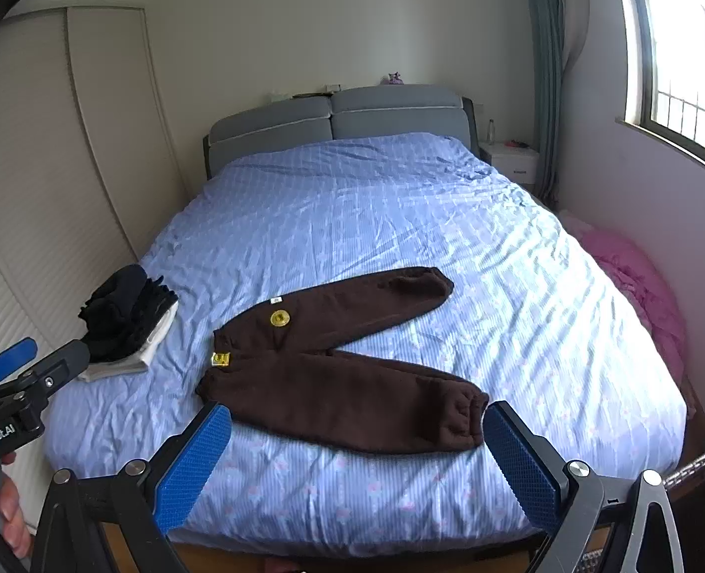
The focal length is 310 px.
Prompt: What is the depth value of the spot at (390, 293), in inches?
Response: 28.4 inches

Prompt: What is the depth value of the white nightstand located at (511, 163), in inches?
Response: 76.3 inches

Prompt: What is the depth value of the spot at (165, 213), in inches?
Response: 83.5 inches

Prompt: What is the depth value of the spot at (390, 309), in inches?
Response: 26.9 inches

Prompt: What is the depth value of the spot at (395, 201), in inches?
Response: 44.8 inches

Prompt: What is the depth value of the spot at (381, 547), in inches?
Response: 16.0 inches

